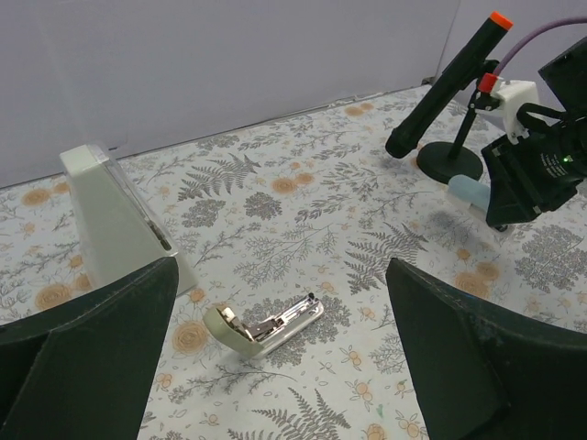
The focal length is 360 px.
Question: Left or right of the claw is the stapler at pixel (253, 341)?
Answer: Left.

Question: tcp to the stapler at pixel (253, 341) along the approach axis, how far
Answer: Roughly 5.8 cm.

